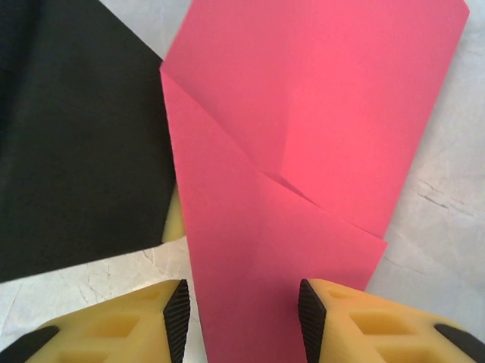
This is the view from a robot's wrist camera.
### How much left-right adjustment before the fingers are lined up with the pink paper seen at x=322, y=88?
1.2in to the right, roughly.

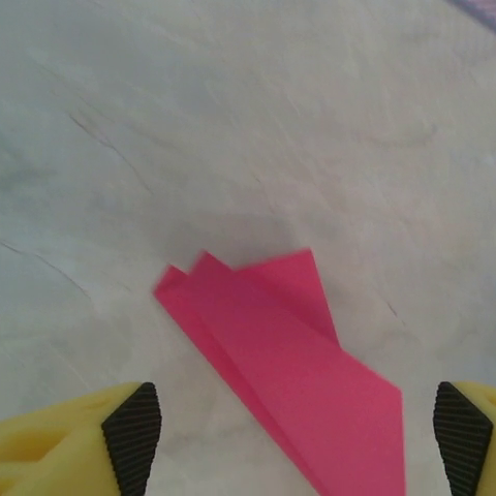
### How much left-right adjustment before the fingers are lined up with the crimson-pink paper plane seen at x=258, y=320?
0.7in to the left, roughly.

